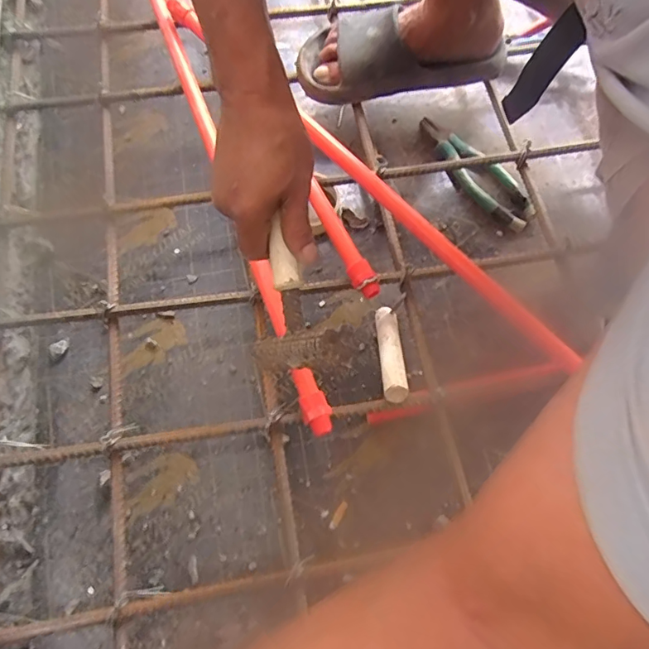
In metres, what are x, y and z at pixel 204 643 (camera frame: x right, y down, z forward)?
(-0.122, 0.324, 0.497)

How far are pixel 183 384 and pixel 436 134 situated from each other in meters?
0.502

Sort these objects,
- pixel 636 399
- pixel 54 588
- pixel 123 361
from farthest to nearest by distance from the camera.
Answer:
pixel 123 361 → pixel 54 588 → pixel 636 399

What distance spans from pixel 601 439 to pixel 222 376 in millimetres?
492

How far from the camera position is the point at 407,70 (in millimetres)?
639

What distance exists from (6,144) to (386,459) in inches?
25.02

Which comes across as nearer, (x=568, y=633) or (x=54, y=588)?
(x=568, y=633)

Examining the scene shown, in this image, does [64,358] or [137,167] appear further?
[137,167]

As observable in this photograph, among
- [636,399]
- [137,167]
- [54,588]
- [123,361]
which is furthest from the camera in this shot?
[137,167]

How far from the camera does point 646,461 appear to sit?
0.137m

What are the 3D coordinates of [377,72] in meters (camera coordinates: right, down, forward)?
(0.068, -0.325, 0.630)

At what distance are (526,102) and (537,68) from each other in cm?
3.3

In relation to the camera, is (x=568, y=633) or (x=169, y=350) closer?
(x=568, y=633)

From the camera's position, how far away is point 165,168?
0.701m

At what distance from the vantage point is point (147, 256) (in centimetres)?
65.3

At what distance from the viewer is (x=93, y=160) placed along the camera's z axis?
72.8 centimetres

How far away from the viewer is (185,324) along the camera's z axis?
2.013ft

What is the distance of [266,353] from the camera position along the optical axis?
0.431 meters

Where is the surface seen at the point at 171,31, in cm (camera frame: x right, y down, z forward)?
(-20.8, -39.8, 66.4)

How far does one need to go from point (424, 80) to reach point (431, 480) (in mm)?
512

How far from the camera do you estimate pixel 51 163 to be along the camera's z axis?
2.375ft

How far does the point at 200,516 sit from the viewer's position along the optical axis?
1.767ft

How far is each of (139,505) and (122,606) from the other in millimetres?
118
